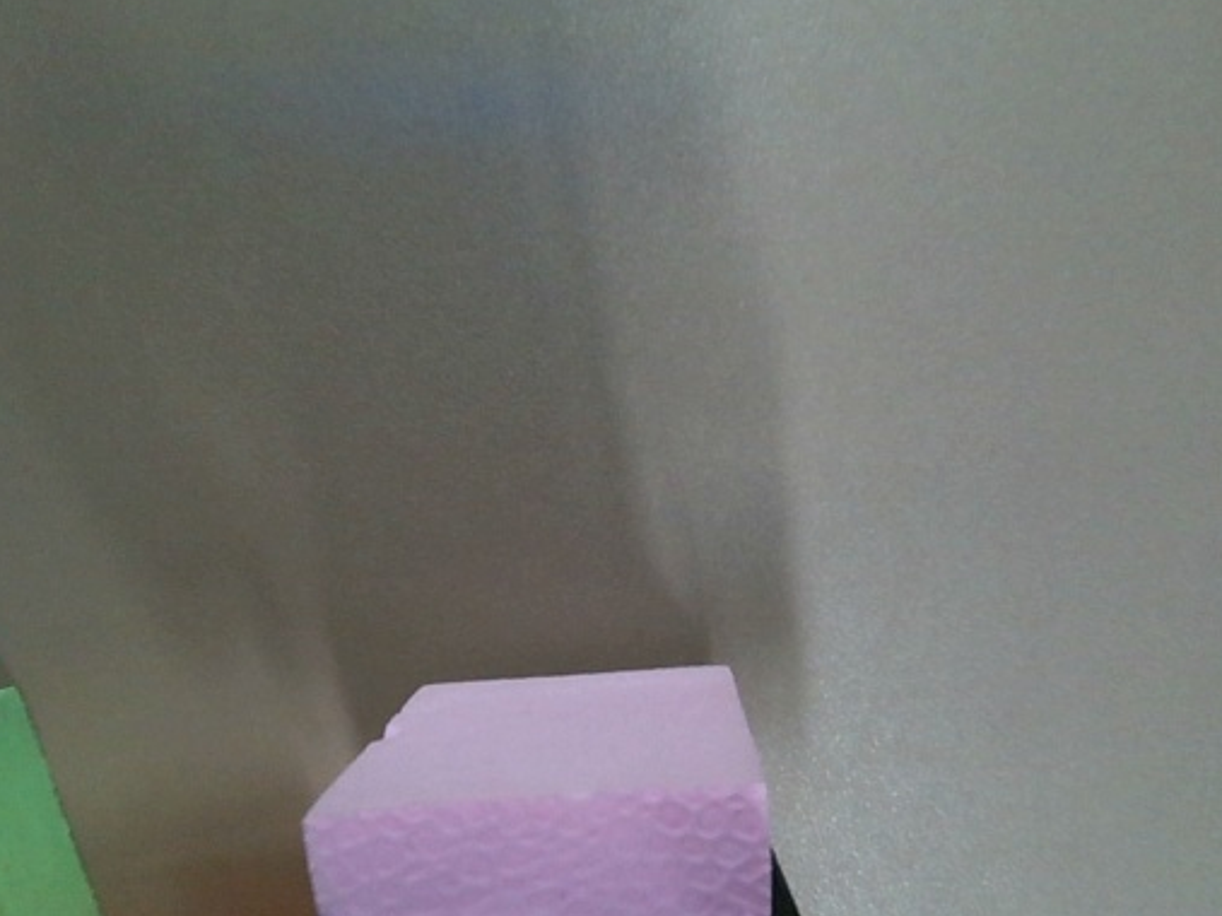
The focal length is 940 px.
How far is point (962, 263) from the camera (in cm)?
18.1
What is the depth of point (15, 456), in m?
0.19
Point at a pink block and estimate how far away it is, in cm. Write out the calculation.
Position in the image: (543, 859)
Edge pixels: (316, 893), (767, 893)
Span in pixels = 767 - 316 = 451 px
Actual span ≈ 5.7 cm
Depth = focal length * actual span / span in pixels = 940 * 5.7 / 451 = 11.9 cm
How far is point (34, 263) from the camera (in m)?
0.18
